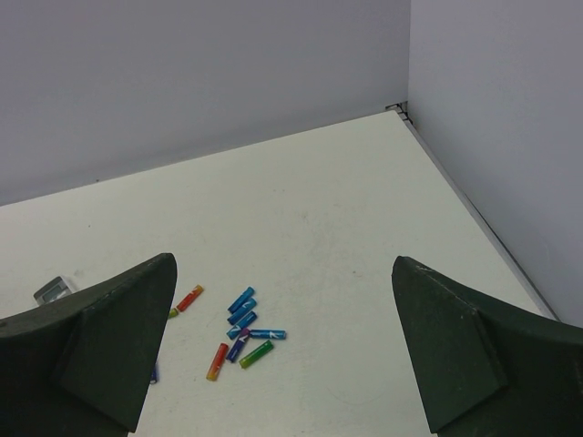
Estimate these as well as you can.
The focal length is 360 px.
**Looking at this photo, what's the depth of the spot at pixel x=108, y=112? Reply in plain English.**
Depth: 70.5 cm.

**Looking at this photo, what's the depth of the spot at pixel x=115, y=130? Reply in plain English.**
Depth: 73.4 cm.

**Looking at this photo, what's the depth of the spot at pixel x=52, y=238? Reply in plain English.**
Depth: 66.1 cm.

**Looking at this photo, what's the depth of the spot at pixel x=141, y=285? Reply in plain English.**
Depth: 11.4 cm.

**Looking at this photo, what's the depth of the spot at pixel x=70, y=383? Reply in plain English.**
Depth: 7.7 cm.

